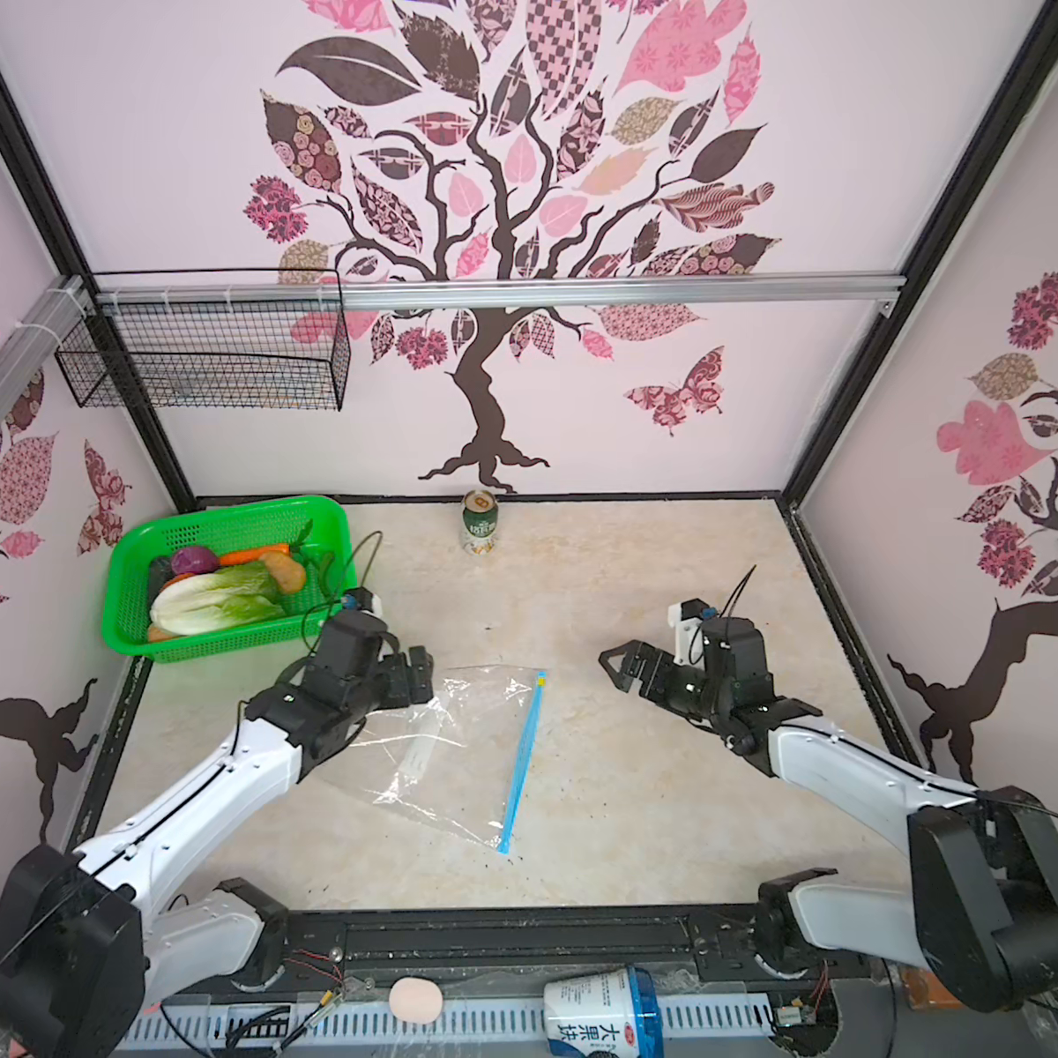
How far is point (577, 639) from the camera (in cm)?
104.2
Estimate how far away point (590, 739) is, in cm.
93.8
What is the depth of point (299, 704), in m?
0.605
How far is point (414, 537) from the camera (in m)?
1.189
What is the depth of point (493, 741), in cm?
92.4
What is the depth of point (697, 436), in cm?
119.6
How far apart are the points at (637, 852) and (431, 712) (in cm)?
32.9
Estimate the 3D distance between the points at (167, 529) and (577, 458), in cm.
75.0
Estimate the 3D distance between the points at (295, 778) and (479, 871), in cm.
36.2
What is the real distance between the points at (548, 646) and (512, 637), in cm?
6.1
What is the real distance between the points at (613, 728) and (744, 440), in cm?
61.5
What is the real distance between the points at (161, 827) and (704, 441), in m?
1.063
